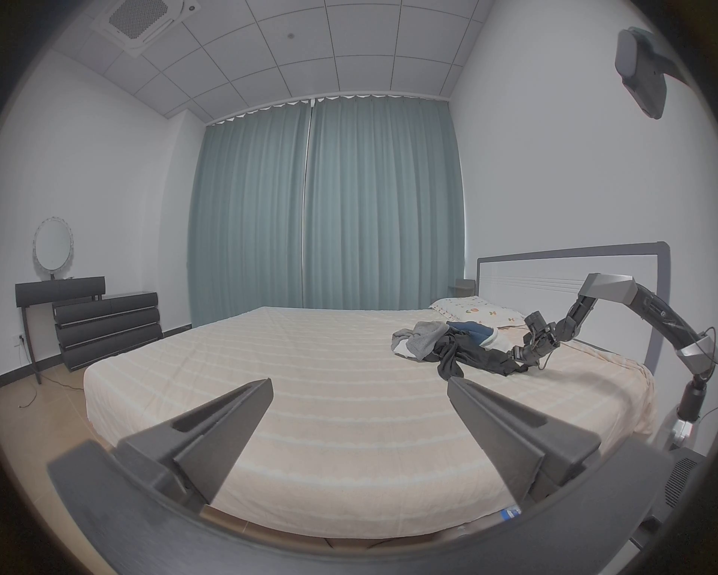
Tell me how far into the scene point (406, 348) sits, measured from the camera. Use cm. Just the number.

69.4

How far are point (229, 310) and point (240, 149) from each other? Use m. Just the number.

1.991

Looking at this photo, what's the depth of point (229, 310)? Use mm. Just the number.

2025

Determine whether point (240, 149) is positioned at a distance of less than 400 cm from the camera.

Yes.

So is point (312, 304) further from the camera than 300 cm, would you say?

No.

